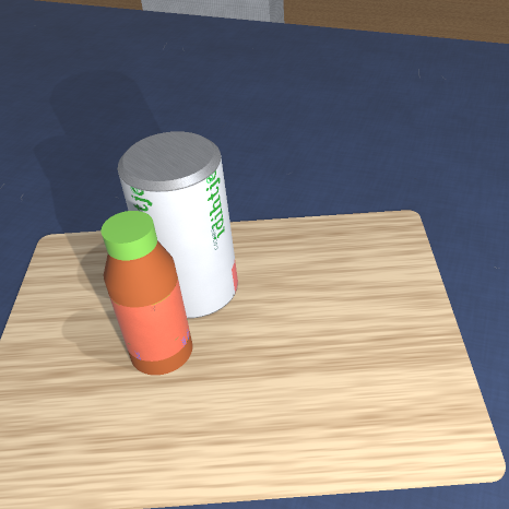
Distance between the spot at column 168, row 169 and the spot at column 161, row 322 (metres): 0.095m
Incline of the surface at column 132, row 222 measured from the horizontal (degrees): 0°
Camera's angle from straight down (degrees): 48°
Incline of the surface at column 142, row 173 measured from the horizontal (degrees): 1°
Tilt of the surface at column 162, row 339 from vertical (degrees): 0°
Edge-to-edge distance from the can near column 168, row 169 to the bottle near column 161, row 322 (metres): 0.006m
